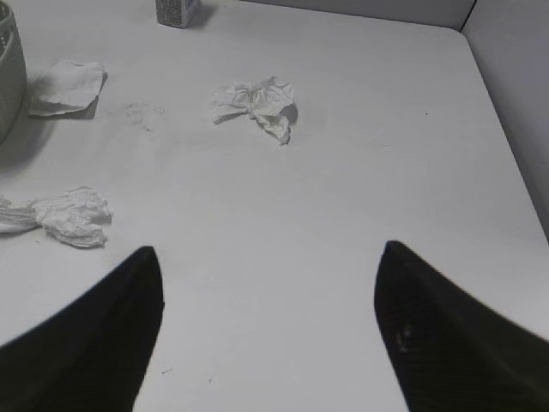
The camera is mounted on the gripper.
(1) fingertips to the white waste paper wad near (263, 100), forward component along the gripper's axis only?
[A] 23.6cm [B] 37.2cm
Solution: B
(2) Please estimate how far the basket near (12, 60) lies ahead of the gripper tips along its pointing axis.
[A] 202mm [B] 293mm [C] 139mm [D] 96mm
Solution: B
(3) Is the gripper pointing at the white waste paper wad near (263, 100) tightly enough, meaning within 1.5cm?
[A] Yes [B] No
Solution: B
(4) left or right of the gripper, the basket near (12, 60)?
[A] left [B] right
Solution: A
